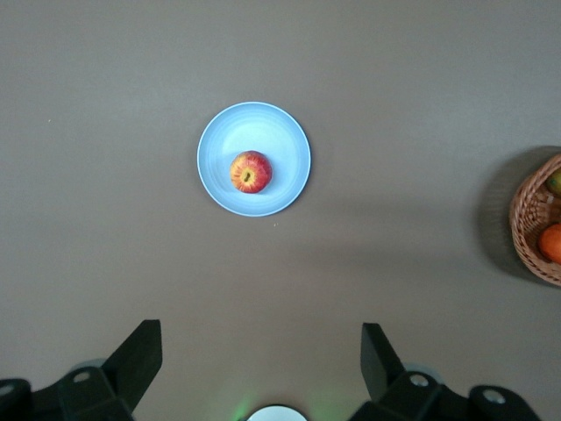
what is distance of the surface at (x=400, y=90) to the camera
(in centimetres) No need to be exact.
59cm
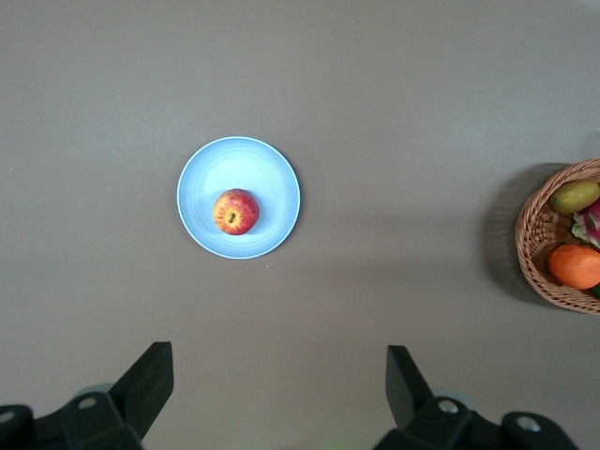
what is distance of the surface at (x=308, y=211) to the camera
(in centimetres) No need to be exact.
62cm
